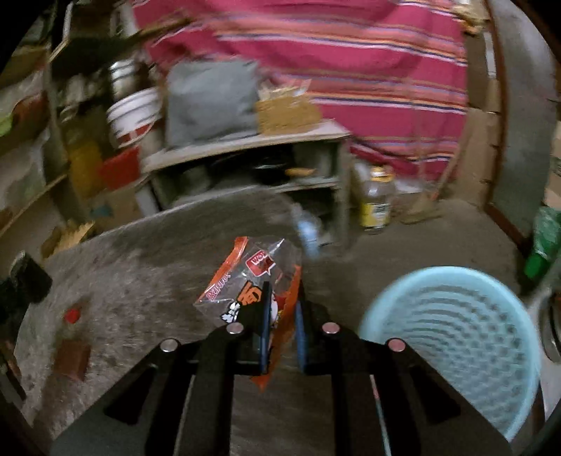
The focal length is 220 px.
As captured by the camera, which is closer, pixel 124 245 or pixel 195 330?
pixel 195 330

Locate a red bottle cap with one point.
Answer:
(73,315)

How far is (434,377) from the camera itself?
44 millimetres

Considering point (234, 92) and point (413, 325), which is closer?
point (413, 325)

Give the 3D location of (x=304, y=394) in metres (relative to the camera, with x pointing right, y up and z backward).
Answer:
(0.019, -0.135, -0.140)

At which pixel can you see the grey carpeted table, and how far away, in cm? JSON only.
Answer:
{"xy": [147, 281], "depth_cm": 28.1}

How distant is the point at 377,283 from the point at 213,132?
2.940 feet

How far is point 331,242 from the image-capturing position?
101.0cm

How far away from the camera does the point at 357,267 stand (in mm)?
903

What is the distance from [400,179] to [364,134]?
0.383 metres

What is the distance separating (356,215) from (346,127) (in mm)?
472

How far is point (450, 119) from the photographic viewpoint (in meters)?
0.897

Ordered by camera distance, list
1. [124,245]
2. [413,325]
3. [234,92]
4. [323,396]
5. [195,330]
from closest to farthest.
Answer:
1. [323,396]
2. [195,330]
3. [413,325]
4. [124,245]
5. [234,92]

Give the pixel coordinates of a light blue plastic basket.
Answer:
[452,344]

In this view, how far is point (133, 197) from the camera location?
0.635 metres

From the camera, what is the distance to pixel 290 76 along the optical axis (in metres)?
0.822

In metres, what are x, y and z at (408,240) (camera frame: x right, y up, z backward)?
(0.651, -0.052, -0.969)

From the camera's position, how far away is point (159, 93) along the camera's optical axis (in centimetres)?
77.9

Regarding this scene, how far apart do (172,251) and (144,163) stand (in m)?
0.711

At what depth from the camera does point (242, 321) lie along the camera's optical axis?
8.4 centimetres
